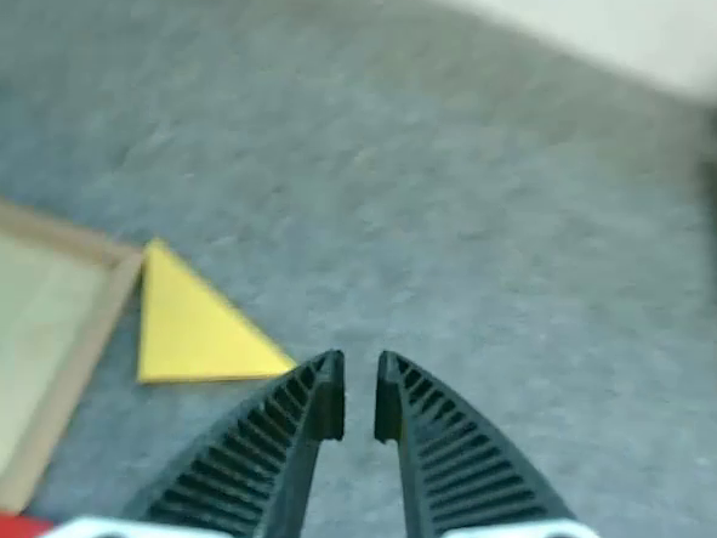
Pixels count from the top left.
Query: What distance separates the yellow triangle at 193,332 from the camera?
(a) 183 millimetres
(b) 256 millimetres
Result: b
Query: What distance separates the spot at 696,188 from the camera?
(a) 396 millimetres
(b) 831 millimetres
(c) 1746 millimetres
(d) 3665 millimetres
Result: a
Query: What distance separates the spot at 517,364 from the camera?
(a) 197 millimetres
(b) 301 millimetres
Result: b
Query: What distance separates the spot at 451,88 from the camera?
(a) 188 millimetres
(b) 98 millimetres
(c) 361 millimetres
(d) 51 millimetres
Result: c
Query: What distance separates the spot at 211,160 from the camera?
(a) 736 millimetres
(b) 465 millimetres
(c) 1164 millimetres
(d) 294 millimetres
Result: d
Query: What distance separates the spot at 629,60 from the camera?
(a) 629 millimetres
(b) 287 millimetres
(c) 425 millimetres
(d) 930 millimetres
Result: c
